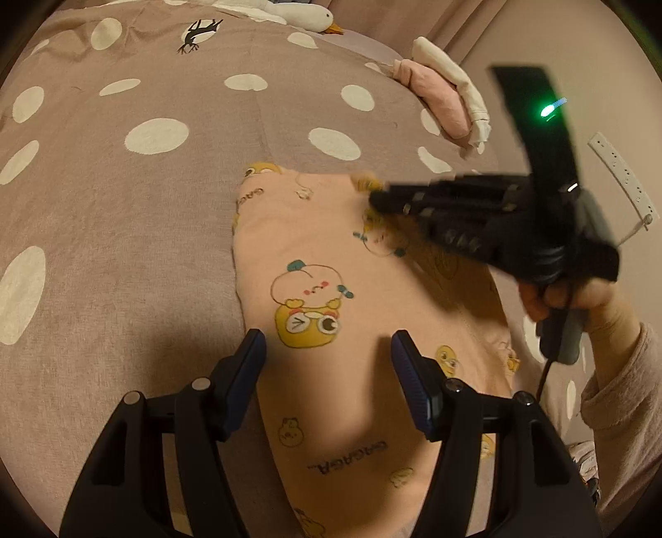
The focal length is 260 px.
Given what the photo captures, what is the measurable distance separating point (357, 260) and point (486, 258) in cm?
7.7

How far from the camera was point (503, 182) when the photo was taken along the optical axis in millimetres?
137

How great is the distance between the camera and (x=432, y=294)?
16.0 cm

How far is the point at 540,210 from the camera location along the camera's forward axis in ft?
0.27

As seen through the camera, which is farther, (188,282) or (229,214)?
(229,214)

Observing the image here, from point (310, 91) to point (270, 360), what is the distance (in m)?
0.40

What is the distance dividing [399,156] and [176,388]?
0.36 meters

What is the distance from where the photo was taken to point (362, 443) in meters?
0.09

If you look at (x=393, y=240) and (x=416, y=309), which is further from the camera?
(x=393, y=240)

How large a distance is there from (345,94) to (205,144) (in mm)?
295

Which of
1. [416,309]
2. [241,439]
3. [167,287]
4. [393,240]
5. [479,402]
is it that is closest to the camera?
[479,402]

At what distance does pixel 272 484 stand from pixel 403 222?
194 mm

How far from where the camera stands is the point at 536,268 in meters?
0.08

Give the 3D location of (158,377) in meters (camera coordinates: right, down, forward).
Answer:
(-0.083, 0.051, 0.094)

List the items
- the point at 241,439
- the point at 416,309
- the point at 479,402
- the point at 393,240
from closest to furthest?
the point at 479,402 < the point at 241,439 < the point at 416,309 < the point at 393,240

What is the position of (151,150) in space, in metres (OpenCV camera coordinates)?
(-0.159, -0.107, 0.163)

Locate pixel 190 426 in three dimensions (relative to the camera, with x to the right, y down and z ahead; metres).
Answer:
(-0.040, 0.044, 0.054)

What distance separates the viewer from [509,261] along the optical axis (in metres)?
0.09

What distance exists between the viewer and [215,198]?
164 mm

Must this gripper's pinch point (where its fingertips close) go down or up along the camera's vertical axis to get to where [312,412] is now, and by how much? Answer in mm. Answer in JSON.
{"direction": "down", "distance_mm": 25}

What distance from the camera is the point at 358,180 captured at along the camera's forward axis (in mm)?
206

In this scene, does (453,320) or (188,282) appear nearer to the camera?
(188,282)

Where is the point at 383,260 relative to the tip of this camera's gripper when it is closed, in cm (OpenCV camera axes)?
(3.4, -4.1, 3.3)

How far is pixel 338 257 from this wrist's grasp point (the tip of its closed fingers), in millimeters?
46

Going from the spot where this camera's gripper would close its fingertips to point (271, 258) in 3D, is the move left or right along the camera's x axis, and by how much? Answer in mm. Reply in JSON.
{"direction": "left", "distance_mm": 32}

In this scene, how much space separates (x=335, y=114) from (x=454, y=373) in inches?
13.99

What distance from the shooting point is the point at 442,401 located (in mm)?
70
